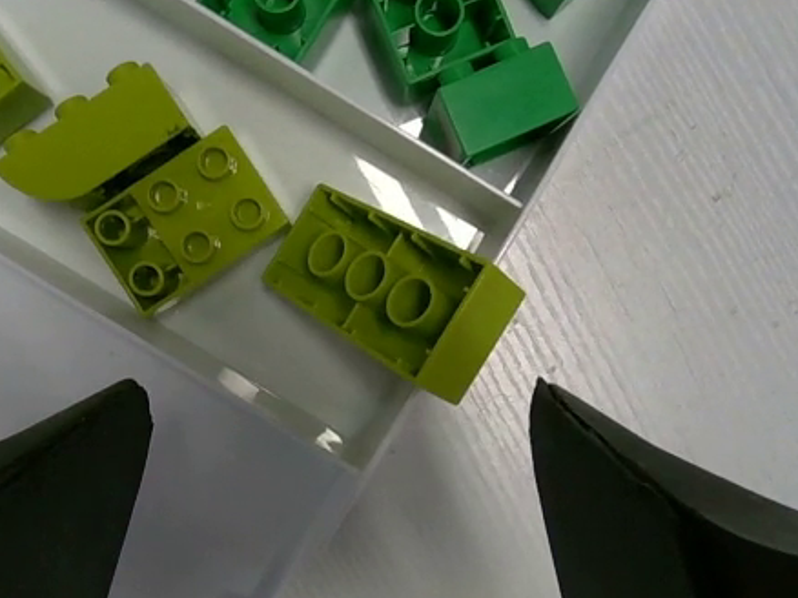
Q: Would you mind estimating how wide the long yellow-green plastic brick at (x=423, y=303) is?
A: Roughly 31 mm.
